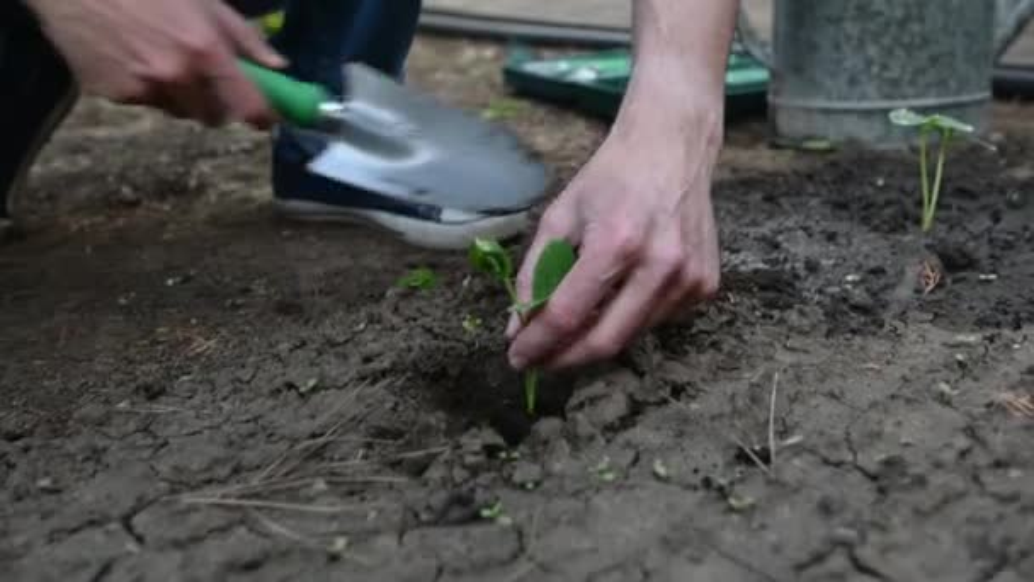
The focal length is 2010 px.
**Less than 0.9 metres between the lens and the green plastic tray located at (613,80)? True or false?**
false

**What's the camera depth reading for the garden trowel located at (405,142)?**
I'd say 1.27 metres.

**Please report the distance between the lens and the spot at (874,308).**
Close to 1.30 metres.

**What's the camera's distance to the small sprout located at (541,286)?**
Depth: 1.13 metres.

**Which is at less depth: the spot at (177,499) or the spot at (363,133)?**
The spot at (177,499) is closest.

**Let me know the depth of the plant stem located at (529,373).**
1.16 metres.

